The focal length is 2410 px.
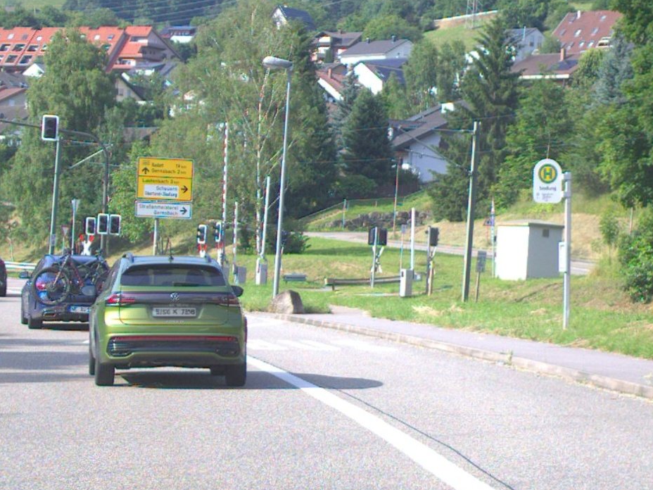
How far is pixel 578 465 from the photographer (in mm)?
18024

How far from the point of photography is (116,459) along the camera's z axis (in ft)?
59.0

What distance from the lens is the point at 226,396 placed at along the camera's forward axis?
2543cm

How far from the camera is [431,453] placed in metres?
18.5

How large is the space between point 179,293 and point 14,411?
3.76m

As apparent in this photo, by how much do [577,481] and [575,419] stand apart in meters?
6.55

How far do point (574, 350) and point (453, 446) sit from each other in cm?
1759

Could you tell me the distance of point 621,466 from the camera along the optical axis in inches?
708

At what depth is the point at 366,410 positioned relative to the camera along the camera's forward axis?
2344cm

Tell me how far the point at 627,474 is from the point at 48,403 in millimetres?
8314

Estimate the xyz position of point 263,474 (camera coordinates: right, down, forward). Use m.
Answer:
(-0.44, 1.59, 16.83)

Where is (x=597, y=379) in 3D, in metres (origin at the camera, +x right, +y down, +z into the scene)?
(3.39, 1.66, 30.15)

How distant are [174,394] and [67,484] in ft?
31.3

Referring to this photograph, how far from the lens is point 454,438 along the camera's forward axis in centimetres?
2006

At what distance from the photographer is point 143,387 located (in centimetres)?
2684

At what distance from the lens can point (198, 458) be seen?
18064 mm

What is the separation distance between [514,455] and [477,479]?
7.13 ft

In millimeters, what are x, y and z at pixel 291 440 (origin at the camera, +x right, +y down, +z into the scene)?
(-283, 1578, 19614)
